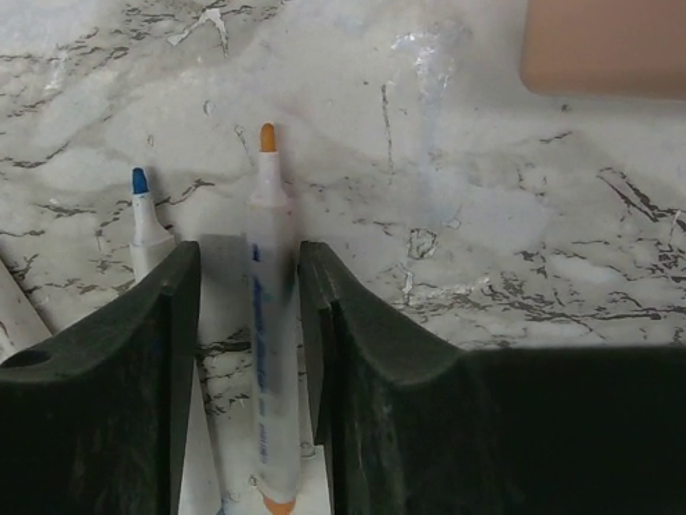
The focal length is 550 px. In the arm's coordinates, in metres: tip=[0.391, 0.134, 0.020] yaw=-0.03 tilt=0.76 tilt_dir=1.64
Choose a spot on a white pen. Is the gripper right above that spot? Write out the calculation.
White pen: at (269, 231)
Going straight down, the gripper lands at: (251, 252)
Error right in the picture ≈ 0.005 m
Error up in the picture ≈ 0.006 m
Picture right, in the arm's axes = (cos(yaw), sin(yaw)) = (cos(-0.03), sin(-0.03)) = (1.000, -0.030)
Picture up, in the arm's axes = (-sin(yaw), cos(yaw)) = (0.030, 1.000)
Move = error right × picture right + error up × picture up = 0.005 × (1.000, -0.030) + 0.006 × (0.030, 1.000) = (0.005, 0.006) m
Goal = tip + move = (0.391, 0.134) + (0.005, 0.006) = (0.396, 0.140) m
Distance to move = √(0.005² + 0.006²) = 0.008 m
Lined up (within 0.02 m)? 0.008 < 0.02, so yes
